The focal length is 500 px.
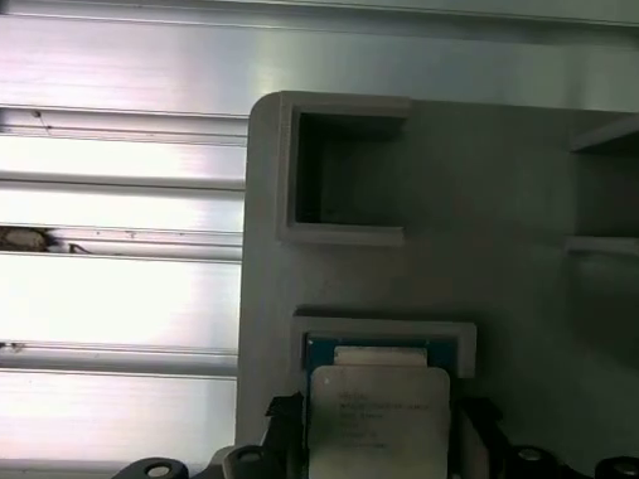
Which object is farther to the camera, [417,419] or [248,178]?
[248,178]

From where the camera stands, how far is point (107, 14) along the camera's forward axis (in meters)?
0.172

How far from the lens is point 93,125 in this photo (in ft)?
0.570

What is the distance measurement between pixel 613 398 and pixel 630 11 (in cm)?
13.5

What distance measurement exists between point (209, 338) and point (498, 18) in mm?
149

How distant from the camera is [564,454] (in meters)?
0.167

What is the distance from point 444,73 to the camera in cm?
16.7

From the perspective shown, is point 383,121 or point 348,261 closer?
point 383,121

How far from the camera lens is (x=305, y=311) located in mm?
166

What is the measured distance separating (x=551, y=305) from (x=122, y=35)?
0.171 meters

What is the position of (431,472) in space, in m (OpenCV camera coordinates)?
(0.034, 0.069, 0.148)

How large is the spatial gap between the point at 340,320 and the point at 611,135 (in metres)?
0.097

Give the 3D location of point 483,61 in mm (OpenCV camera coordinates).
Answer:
(56, -61, 166)

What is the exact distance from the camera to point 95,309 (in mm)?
175

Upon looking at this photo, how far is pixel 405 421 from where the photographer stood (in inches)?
5.75

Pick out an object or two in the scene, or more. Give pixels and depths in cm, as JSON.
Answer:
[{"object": "table", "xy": [100, 293], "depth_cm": 17.5}, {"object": "cpu", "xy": [378, 424], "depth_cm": 14.6}, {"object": "holder", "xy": [514, 204], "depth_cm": 16.2}]

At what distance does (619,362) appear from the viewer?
0.539 ft
